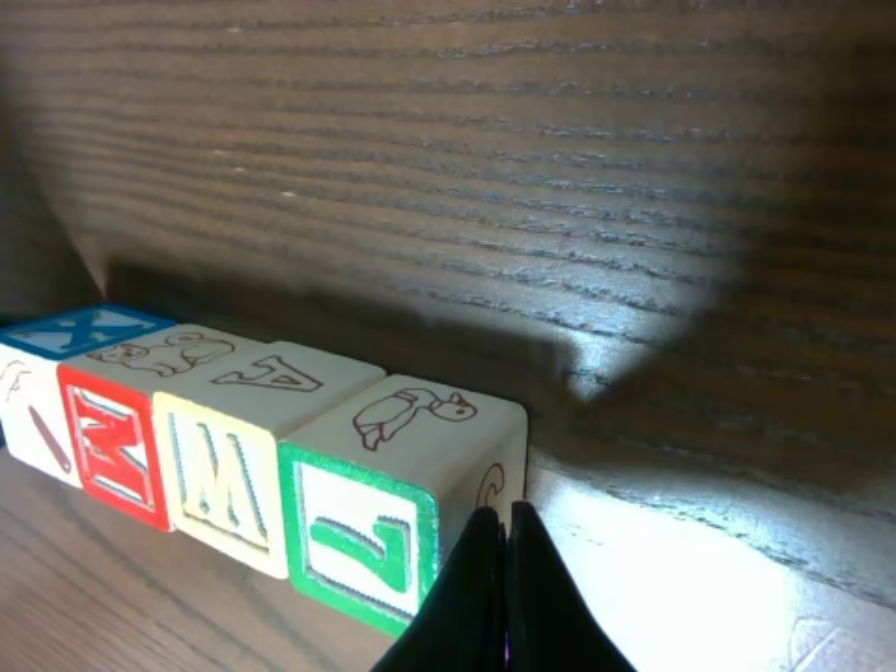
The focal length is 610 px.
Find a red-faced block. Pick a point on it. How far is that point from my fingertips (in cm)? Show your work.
Where the fingertips would meet: at (489, 555), depth ≈ 9.5 cm
Red-faced block: at (112, 379), depth ≈ 11.3 cm
Forward = object depth - fingertip depth = 11.3 - 9.5 = 1.8 cm
Right of the fingertips ≈ -7.1 cm
Down from the fingertips ≈ -2.6 cm
Straight-line distance = √(forward² + right² + down²) = √(1.8² + (-7.1)² + (-2.6)²) = 7.8 cm
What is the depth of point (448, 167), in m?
0.102
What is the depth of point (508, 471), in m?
0.104
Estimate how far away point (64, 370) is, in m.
0.119
